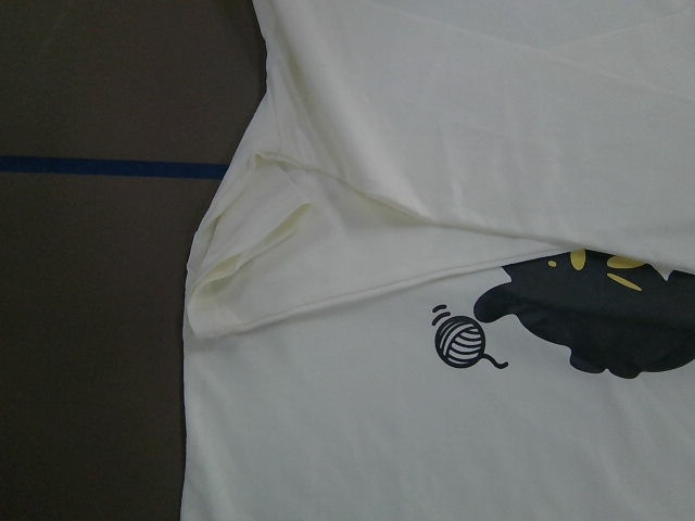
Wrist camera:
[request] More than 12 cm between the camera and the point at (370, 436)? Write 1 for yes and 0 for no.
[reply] 1
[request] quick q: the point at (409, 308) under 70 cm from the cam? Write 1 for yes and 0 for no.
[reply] 1
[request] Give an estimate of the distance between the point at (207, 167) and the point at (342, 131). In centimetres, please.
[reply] 8.8 cm
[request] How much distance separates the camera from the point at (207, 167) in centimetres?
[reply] 31.1 cm
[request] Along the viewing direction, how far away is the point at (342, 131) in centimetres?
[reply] 32.5 cm
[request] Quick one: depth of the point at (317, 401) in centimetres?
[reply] 28.8 cm
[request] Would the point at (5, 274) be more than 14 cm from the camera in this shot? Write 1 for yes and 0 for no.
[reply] 1
